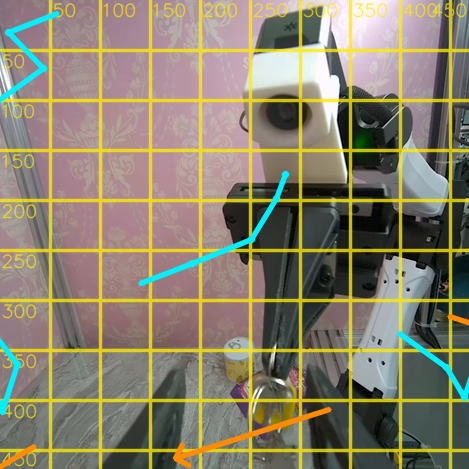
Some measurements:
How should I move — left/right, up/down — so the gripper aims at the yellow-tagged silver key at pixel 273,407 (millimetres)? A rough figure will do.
right 14 millimetres; down 36 millimetres

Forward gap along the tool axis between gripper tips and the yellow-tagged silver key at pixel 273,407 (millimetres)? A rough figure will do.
13 millimetres

